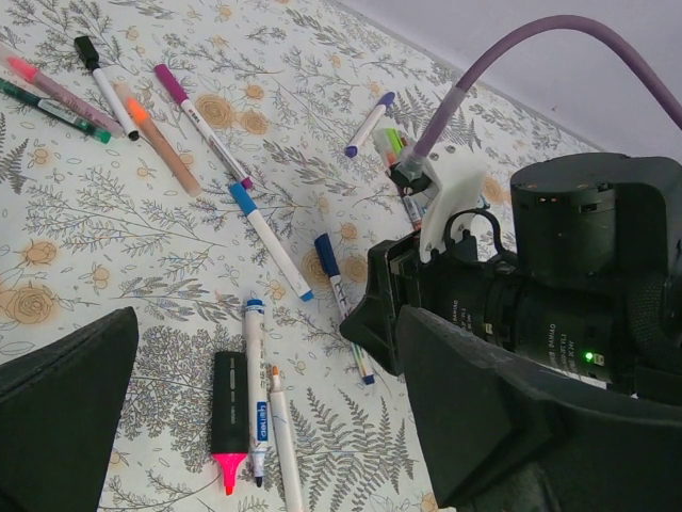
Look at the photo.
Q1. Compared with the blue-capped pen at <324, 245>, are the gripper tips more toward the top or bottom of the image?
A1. Bottom

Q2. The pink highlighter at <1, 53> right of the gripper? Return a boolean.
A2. False

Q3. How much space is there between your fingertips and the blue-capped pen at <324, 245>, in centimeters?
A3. approx 28.1cm

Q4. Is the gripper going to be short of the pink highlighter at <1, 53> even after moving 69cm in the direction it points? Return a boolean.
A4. False

